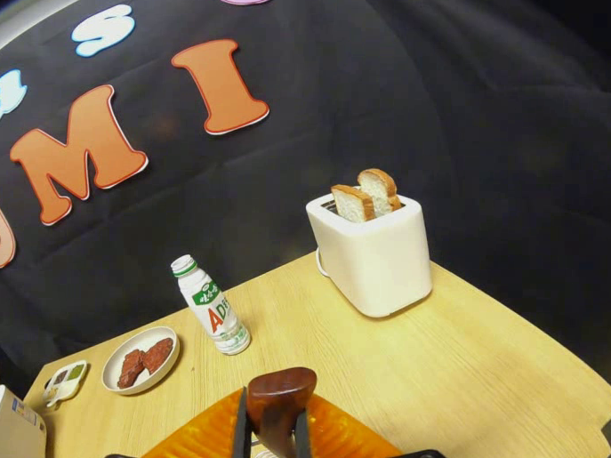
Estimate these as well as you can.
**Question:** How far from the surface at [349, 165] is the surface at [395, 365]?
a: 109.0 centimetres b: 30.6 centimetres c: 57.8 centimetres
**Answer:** c

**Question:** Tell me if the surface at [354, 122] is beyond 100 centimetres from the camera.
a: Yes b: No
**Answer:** b

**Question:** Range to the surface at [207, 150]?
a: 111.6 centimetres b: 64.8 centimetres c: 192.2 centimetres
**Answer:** b

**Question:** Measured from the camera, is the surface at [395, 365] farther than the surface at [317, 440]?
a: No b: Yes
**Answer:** b

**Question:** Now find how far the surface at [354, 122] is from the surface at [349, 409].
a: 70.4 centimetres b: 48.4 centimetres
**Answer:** a

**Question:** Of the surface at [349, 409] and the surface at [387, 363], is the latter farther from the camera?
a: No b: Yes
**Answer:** b

